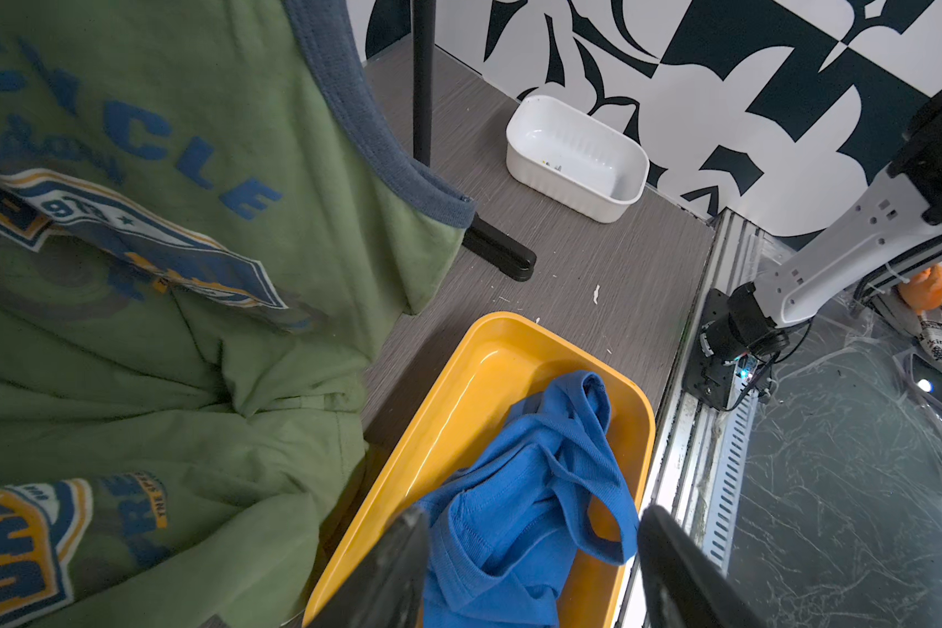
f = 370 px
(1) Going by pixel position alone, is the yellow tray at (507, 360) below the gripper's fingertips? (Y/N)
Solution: N.
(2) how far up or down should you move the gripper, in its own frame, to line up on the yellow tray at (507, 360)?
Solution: Down 18.1 cm.
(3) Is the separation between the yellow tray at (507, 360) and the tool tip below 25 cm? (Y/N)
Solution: N.
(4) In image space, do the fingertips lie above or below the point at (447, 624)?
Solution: Above.
